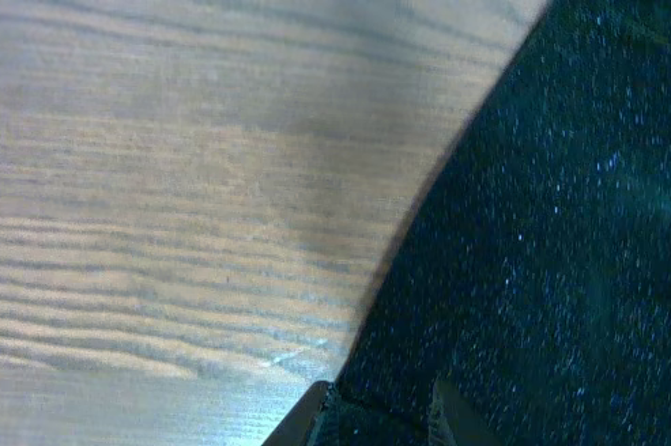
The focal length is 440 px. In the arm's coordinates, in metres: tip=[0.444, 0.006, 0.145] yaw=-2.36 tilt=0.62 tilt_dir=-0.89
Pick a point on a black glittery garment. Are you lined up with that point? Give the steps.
Black glittery garment: pixel (594, 290)
Going straight down, the gripper lands at: (351, 349)
Error right in the picture ≈ 0.140 m
Error up in the picture ≈ 0.034 m
Picture right, in the arm's axes = (cos(yaw), sin(yaw)) = (cos(-2.36), sin(-2.36)) = (-0.710, -0.704)
Picture up, in the arm's axes = (-sin(yaw), cos(yaw)) = (0.704, -0.710)
Move = error right × picture right + error up × picture up = 0.140 × (-0.710, -0.704) + 0.034 × (0.704, -0.710) = (-0.075, -0.123) m
Target = tip + move = (0.444, 0.006) + (-0.075, -0.123) = (0.369, -0.117) m
Distance to move = √((-0.075)² + (-0.123)²) = 0.144 m
Lined up (within 0.02 m)? 0.144 ≥ 0.02, so no
